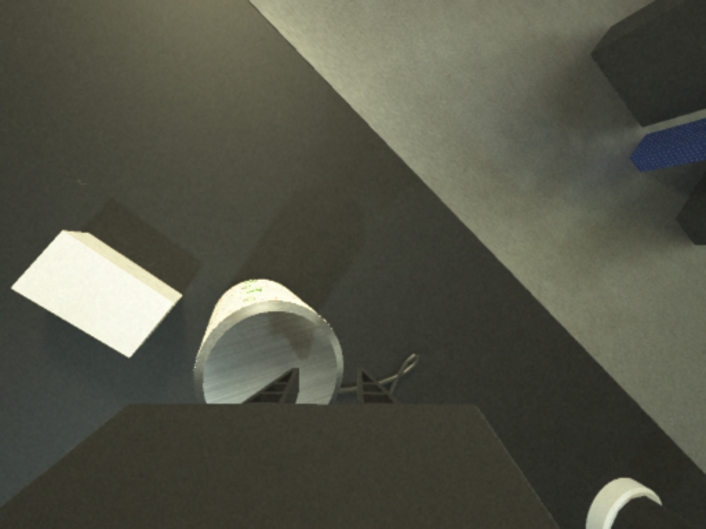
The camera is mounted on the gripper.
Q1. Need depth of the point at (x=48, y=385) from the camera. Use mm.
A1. ~241 mm

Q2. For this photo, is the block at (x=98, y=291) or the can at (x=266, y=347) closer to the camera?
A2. The can

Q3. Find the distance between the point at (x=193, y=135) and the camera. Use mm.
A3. ~260 mm

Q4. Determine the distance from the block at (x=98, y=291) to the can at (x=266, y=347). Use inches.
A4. ~4.8 in

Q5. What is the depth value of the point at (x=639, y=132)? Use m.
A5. ~1.486 m

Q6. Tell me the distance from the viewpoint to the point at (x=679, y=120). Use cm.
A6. ~155.2 cm

